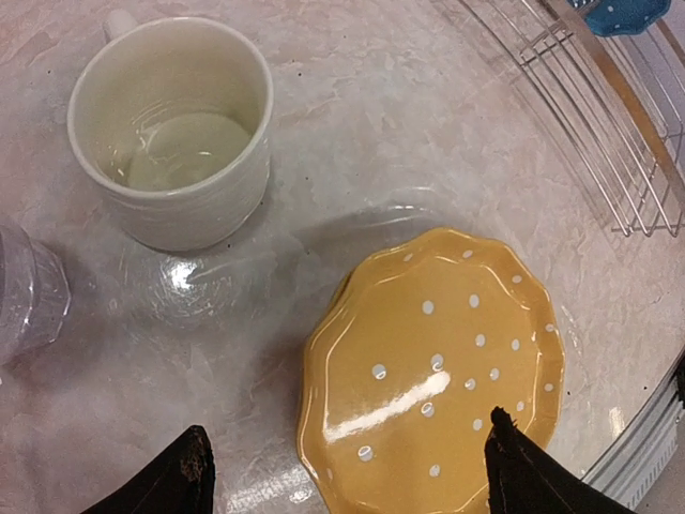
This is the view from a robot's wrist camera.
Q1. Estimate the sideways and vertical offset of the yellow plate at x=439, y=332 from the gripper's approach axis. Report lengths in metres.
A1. right 0.05 metres; down 0.04 metres

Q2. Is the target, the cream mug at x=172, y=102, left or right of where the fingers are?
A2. left

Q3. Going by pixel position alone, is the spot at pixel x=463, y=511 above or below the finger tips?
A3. below

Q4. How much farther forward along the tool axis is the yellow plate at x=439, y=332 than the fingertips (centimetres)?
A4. 11 centimetres

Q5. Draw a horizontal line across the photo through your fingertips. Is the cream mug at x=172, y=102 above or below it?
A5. above

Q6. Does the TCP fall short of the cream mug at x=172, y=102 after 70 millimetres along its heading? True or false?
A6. true

